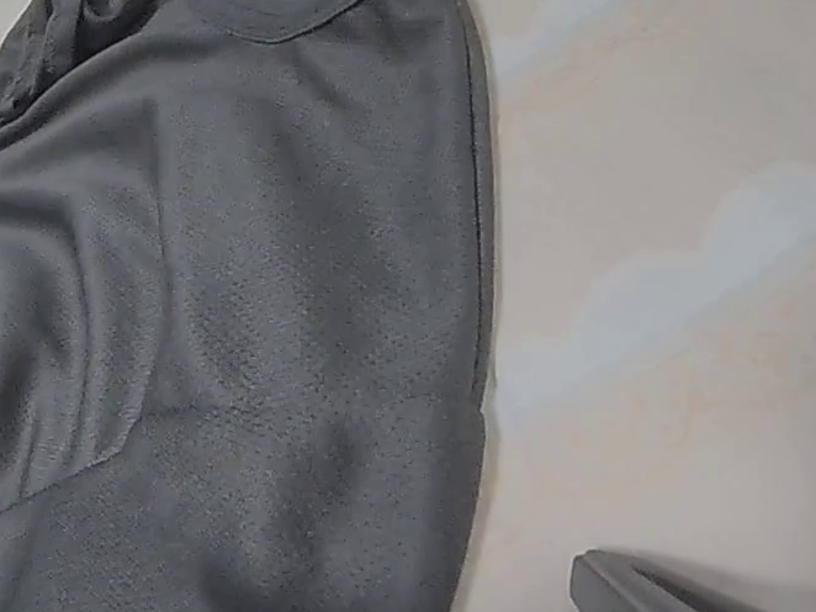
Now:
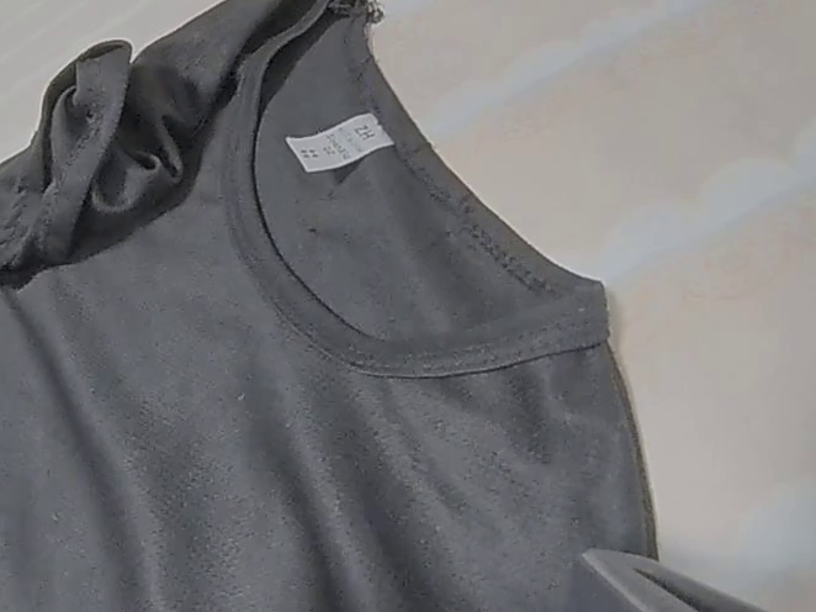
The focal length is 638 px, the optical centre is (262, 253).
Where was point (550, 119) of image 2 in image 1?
out of view
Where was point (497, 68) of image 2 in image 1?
out of view
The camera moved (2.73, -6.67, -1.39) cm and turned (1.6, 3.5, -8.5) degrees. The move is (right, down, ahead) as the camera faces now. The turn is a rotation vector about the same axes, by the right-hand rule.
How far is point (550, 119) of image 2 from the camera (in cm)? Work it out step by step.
In image 1: out of view, so can't triangulate
Depth ≈ 18.2 cm
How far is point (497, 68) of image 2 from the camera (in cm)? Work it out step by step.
In image 1: out of view, so can't triangulate
Depth ≈ 20.5 cm
